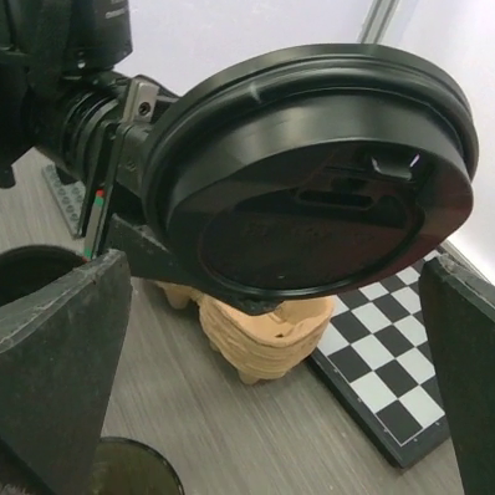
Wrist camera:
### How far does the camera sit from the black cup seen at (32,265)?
0.420 m

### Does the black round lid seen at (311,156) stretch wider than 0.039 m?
yes

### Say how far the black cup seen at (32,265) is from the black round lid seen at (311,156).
0.372 m

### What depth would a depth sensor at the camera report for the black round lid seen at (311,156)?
0.114 m

